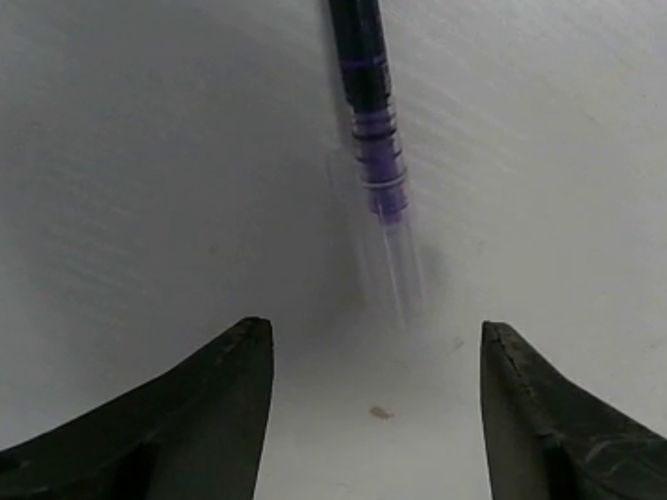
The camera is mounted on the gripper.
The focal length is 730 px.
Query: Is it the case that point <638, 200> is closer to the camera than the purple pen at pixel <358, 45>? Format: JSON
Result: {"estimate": false}
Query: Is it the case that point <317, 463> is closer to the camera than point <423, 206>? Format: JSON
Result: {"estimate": false}
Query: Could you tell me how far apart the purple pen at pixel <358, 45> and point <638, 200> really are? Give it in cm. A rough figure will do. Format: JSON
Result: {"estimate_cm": 8}
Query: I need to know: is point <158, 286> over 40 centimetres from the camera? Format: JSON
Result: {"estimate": false}
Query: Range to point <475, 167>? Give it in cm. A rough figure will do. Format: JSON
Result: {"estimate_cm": 16}
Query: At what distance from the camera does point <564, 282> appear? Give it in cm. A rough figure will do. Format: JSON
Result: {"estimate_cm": 18}
